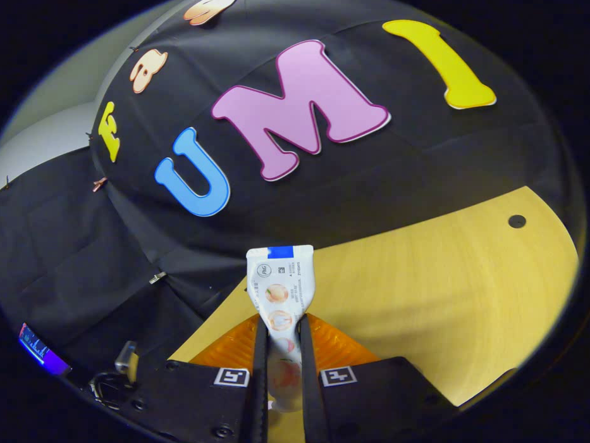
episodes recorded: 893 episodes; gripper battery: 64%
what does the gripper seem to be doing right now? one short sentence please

it's holding a white tube above a wooden table.

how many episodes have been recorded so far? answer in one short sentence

893 episodes have been recorded so far.

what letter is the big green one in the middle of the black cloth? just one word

pink

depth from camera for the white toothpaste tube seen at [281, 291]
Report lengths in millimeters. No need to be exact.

~124 millimeters

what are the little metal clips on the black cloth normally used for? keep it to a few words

holding fabric in place

